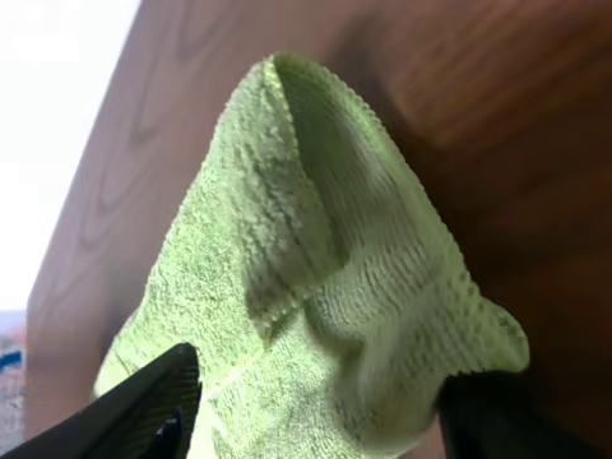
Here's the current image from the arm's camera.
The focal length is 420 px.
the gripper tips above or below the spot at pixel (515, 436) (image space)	above
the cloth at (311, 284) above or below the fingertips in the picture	above
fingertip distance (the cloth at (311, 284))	2.3 centimetres
